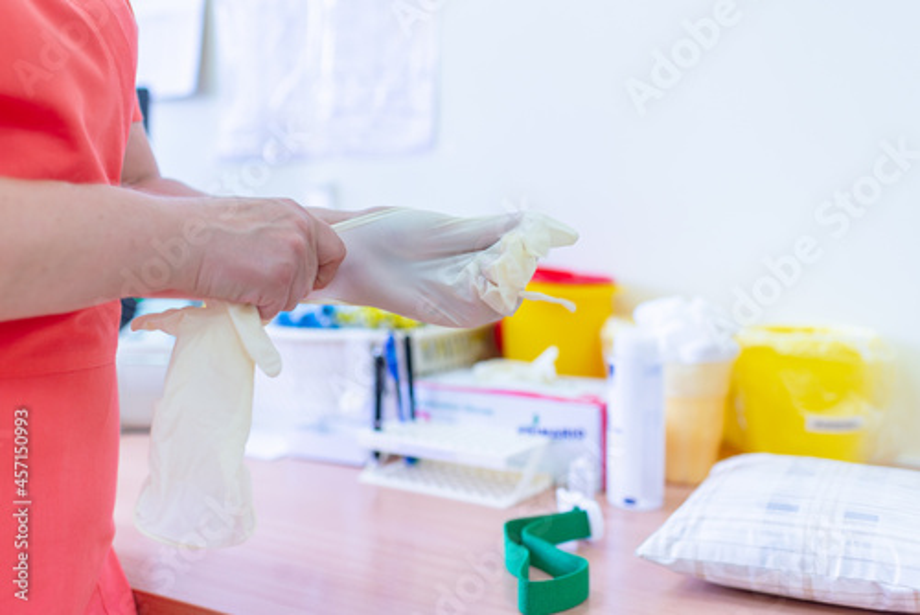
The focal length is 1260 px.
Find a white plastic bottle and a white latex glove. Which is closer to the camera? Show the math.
White plastic bottle: pixel (635, 422), depth ~ 123.1 cm
White latex glove: pixel (442, 264), depth ~ 99.9 cm
Comparison: 99.9 < 123.1
Closer to the camera: white latex glove
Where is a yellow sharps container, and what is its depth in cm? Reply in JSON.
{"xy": [808, 391], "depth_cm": 127.1}
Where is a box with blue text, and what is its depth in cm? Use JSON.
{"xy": [525, 413], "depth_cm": 132.0}
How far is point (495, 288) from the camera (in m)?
0.955
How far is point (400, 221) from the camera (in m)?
0.998
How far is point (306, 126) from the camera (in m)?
1.708
